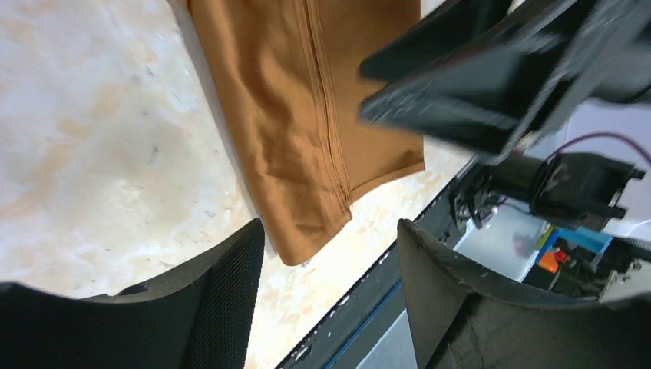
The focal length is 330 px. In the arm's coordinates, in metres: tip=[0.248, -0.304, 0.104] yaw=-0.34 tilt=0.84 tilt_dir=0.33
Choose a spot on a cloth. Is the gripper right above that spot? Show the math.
Cloth: pixel (288, 46)
Going straight down, the gripper lands at: (239, 175)
Offset right in the image ≈ 0.037 m
Offset up in the image ≈ 0.077 m
Image right, in the arm's axes = (cos(yaw), sin(yaw)) = (cos(-0.34), sin(-0.34)) = (0.943, -0.333)
Image up, in the arm's axes = (-sin(yaw), cos(yaw)) = (0.333, 0.943)
Move = offset right × image right + offset up × image up = 0.037 × (0.943, -0.333) + 0.077 × (0.333, 0.943) = (0.061, 0.060) m
Goal = tip + move = (0.248, -0.304) + (0.061, 0.060) = (0.309, -0.244) m
Length of the move = √(0.061² + 0.060²) = 0.086 m
Lined up (within 0.02 m)? 0.086 ≥ 0.02, so no
